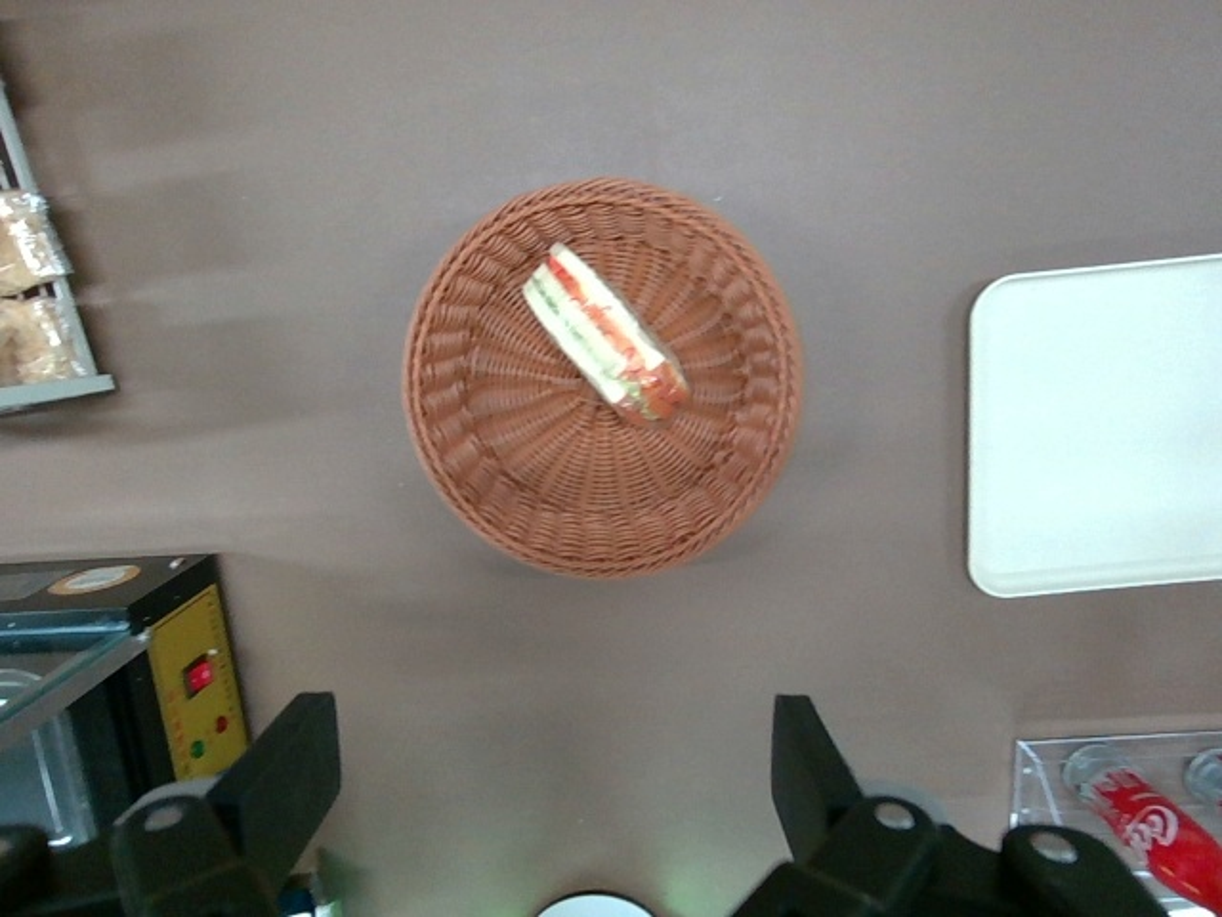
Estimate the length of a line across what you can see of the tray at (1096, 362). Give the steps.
Actual size ≈ 26.6 cm
Edges: (1095, 268), (1095, 589)
Size in pixels = 589 − 268 = 321 px
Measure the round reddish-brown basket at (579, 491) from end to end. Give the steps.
Actual size ≈ 29.1 cm
Edges: (602, 180), (602, 575)
Size in pixels = 575 − 180 = 395 px
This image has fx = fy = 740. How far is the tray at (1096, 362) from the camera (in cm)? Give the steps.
Depth = focal length × actual size ÷ size in pixels = 740 × 26.6 ÷ 321 = 61.3 cm
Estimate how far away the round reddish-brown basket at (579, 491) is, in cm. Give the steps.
Depth = focal length × actual size ÷ size in pixels = 740 × 29.1 ÷ 395 = 54.5 cm
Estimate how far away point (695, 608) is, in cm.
64.0
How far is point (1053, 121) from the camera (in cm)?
55.0
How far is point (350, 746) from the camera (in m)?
0.676
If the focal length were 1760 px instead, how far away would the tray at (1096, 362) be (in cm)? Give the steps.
Depth = focal length × actual size ÷ size in pixels = 1760 × 26.6 ÷ 321 = 145.8 cm
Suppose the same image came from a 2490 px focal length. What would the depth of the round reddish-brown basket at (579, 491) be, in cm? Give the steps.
Depth = focal length × actual size ÷ size in pixels = 2490 × 29.1 ÷ 395 = 183.4 cm
